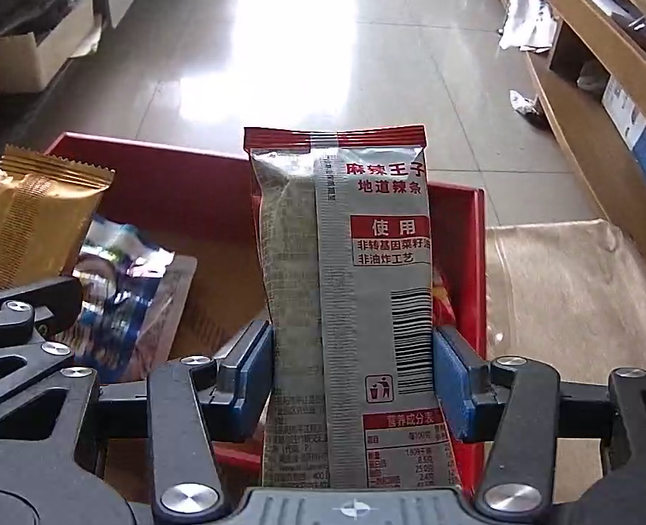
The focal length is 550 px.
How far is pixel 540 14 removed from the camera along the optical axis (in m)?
0.90

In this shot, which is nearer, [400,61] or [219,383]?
[219,383]

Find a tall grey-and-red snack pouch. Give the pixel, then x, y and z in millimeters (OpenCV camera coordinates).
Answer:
[345, 273], at (6, 3, 142)

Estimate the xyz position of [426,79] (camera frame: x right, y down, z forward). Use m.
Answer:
(0.209, -0.369, 1.053)

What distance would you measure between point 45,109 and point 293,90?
0.47 m

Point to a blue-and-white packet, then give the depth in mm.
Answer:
(122, 294), 250 mm

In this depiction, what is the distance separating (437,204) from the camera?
312mm

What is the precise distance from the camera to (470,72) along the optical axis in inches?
42.81

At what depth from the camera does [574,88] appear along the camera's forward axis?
82.6cm

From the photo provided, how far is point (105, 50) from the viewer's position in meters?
1.09

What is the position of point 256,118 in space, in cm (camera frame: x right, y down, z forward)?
(-11.8, -25.1, 93.4)

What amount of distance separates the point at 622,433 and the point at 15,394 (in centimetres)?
9.6

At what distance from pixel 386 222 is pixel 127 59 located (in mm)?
1100

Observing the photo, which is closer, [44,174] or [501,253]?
[44,174]

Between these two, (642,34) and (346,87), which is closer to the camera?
(642,34)

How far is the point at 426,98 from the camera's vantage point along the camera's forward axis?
3.281ft

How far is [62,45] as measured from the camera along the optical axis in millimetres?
776

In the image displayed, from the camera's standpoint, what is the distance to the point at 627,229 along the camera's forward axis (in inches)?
23.79

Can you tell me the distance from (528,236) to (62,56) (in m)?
0.78
